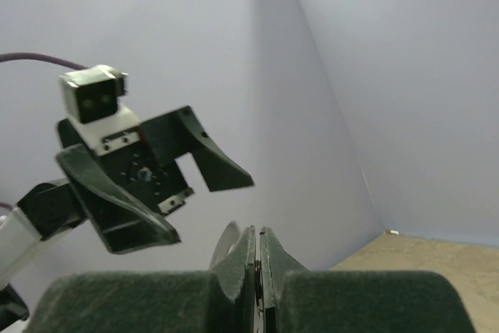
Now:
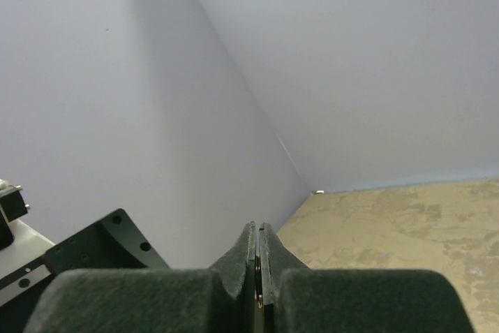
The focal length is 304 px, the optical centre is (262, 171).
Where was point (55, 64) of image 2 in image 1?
[183, 73]
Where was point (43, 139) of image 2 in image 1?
hidden
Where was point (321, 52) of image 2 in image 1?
[423, 94]
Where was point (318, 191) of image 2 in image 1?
[392, 231]
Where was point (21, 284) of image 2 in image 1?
moved
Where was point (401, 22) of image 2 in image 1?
out of view
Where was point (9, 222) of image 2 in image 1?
moved
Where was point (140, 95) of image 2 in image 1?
[243, 108]
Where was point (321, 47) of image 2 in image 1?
[424, 89]
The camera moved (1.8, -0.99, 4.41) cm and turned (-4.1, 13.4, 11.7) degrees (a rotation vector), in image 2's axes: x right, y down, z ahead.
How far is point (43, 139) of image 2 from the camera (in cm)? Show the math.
Match in image 1: hidden, so can't triangulate
Depth by eye ≈ 61.9 cm
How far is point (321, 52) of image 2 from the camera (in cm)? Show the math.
Match in image 1: (423, 94)
Lens distortion: small
Without the rotation = (423, 94) rotated by (4.1, -13.4, -11.7) degrees = (324, 55)
Shift in x = 324 - 321 = 3 px, too small to triangulate
Depth by eye ≈ 71.7 cm
